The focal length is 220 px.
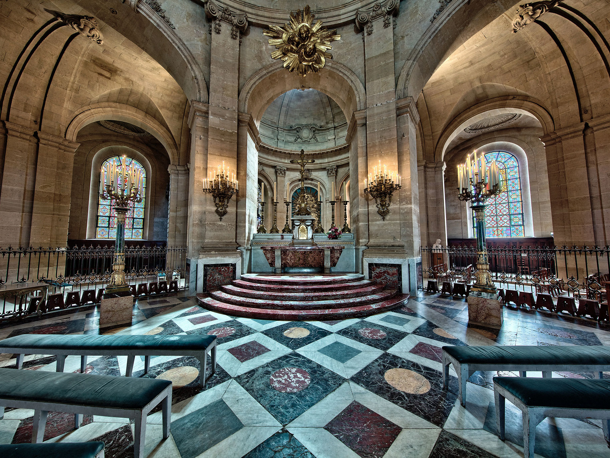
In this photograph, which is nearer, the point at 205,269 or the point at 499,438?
the point at 499,438

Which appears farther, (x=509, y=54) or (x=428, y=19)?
(x=509, y=54)

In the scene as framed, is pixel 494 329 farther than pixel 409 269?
No

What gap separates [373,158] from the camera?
6370mm

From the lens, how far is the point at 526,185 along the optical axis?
1207 centimetres

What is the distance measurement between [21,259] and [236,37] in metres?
9.62

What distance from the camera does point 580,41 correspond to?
22.5 feet

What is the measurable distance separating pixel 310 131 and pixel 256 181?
25.4 ft

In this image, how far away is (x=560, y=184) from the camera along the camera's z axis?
7.56 m

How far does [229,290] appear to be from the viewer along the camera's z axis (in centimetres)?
520

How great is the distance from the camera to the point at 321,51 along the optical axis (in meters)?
4.94

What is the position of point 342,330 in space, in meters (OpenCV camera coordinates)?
(0.59, 1.64, 3.52)

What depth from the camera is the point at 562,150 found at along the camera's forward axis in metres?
7.56

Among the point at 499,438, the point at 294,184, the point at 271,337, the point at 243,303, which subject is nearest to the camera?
the point at 499,438

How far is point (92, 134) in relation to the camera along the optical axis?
11.6 meters

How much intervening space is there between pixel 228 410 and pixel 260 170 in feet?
41.1

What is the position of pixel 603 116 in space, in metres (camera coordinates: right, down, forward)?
(9.12, -3.42, 6.82)

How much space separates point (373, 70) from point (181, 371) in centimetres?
826

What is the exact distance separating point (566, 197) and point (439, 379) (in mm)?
9397

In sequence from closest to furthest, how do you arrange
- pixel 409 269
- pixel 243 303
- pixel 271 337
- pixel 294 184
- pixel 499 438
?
1. pixel 499 438
2. pixel 271 337
3. pixel 243 303
4. pixel 409 269
5. pixel 294 184

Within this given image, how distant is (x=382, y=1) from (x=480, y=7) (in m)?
2.62

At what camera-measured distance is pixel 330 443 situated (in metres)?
1.54

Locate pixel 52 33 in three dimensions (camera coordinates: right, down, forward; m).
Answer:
(-7.77, -5.98, 6.60)
